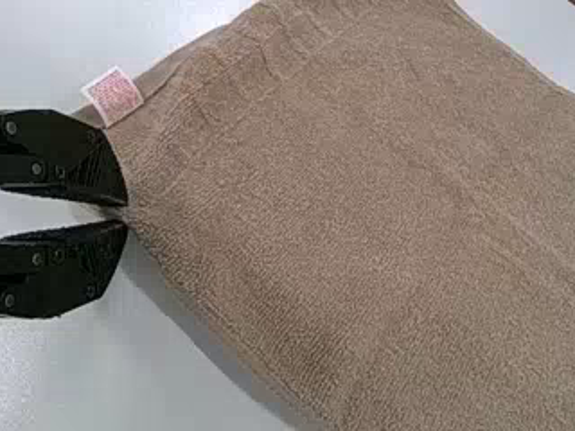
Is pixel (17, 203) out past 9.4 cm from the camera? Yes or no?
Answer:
yes
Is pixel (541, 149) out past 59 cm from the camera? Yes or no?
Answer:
no
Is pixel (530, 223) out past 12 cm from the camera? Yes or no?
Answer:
yes
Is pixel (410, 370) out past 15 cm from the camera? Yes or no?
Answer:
yes
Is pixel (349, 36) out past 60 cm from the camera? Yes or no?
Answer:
no
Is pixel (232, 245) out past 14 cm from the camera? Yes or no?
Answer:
yes
